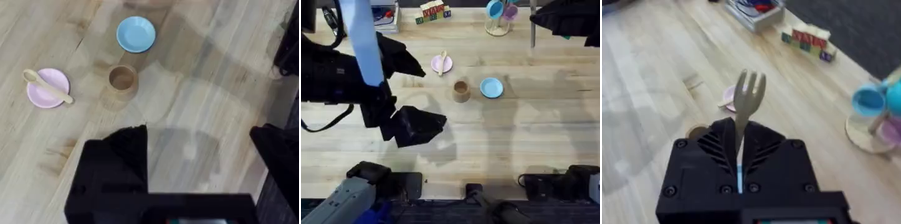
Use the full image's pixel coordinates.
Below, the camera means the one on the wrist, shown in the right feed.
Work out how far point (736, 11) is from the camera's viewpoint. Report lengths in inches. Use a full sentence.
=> The z-distance from the camera to point (736, 11) is 27.6in.
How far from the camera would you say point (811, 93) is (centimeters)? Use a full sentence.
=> From the lens, point (811, 93) is about 55.7cm away.
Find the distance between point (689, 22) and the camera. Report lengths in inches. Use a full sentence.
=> The distance between the lens and point (689, 22) is 28.2in.
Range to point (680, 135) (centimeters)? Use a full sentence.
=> In camera coordinates, point (680, 135) has a depth of 50.6cm.
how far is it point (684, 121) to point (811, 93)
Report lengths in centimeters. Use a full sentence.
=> The estimated distance from point (811, 93) to point (684, 121) is 30.9cm.
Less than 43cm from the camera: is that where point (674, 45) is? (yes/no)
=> No
